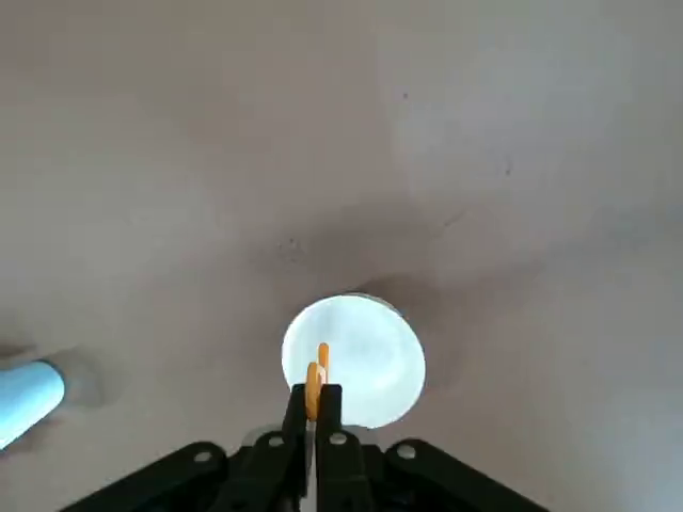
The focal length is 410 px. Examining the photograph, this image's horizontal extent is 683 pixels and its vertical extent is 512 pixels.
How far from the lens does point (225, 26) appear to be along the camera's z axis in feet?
1.137

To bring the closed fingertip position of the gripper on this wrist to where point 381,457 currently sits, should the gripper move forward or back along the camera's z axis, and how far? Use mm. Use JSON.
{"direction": "back", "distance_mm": 47}

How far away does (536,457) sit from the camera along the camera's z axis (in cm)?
37.6

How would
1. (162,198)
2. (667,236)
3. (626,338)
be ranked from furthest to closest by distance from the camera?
(162,198)
(626,338)
(667,236)

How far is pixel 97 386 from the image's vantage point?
0.459m

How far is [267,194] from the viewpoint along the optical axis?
372mm

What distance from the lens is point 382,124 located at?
33.9cm

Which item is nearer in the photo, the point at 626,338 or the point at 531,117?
the point at 531,117

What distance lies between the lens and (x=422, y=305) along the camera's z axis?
1.200ft

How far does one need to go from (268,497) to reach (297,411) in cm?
4.4

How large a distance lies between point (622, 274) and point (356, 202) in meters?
0.222

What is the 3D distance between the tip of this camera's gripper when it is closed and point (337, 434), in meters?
0.046

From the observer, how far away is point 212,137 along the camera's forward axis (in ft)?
1.214

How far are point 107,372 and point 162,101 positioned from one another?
296mm

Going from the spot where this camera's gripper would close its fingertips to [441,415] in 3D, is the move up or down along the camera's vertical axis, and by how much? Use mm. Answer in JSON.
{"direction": "down", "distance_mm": 93}

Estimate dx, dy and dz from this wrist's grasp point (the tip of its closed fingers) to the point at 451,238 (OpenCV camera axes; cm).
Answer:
(10.0, -7.1, 19.3)

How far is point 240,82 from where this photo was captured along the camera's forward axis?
1.164ft

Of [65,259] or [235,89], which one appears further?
[65,259]

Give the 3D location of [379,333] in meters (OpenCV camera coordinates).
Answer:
(0.032, 0.067, 0.367)

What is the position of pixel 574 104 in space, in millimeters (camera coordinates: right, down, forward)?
(174, -116, 309)

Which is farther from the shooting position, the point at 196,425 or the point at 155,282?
the point at 196,425

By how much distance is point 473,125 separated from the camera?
1.070ft

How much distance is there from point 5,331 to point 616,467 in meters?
0.644

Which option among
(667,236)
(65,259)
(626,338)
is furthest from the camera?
(65,259)

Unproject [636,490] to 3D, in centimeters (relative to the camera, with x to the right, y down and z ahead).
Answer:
(26.0, 20.6, 36.4)

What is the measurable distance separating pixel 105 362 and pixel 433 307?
14.11 inches

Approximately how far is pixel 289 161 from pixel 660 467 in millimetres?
417
